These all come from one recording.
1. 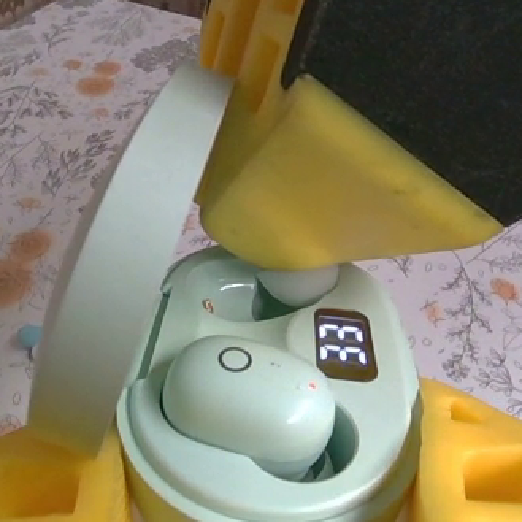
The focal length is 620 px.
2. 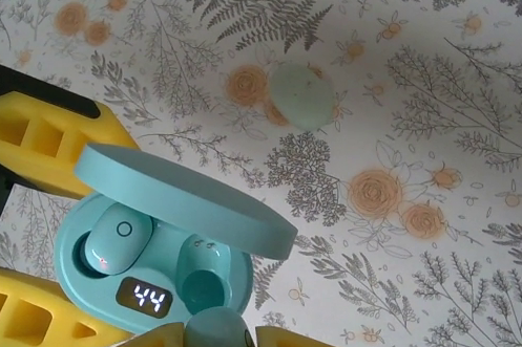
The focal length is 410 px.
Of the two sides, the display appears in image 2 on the left.
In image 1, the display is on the right.
